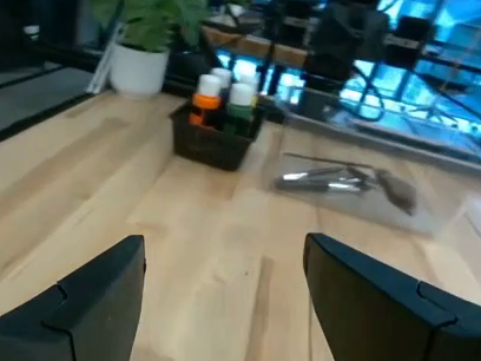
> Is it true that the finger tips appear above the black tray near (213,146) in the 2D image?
no
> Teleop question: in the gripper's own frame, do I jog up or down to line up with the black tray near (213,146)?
down
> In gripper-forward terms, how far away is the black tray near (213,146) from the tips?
368 mm
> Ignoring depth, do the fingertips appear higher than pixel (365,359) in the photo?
yes
